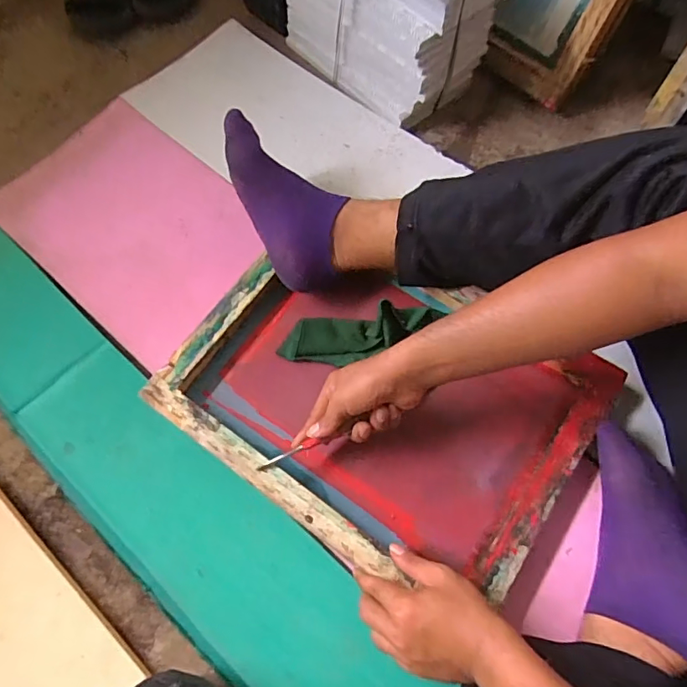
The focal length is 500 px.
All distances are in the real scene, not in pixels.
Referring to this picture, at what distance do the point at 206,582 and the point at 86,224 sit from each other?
1.683ft

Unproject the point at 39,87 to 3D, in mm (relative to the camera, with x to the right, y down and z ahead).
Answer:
(-481, -405, 797)

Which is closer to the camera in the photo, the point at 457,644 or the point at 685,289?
the point at 685,289

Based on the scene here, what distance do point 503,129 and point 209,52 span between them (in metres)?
0.466

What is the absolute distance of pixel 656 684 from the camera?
0.452 meters

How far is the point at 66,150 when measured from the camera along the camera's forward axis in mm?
739

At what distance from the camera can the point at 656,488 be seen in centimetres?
50.3

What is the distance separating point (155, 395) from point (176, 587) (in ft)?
0.706

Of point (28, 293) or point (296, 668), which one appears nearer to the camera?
point (296, 668)

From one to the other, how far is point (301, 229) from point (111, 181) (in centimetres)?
32.3

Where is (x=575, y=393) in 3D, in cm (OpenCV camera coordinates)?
(27.0, 5.8, 58.6)

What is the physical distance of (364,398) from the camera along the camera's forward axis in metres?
0.516

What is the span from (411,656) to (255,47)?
0.877 m

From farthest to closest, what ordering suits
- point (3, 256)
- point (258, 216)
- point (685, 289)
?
point (3, 256), point (258, 216), point (685, 289)

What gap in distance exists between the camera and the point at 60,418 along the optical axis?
0.602 meters

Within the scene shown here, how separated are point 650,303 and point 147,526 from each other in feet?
1.818

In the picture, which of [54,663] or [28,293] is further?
[28,293]

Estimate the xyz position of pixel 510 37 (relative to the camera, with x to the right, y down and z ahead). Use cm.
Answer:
(25.0, -45.9, 75.4)

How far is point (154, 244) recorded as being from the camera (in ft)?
2.371

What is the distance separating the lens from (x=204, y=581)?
55.1cm

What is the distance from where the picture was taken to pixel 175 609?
0.545 meters

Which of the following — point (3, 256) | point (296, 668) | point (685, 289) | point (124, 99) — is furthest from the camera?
point (124, 99)

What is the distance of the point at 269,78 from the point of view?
0.776 meters
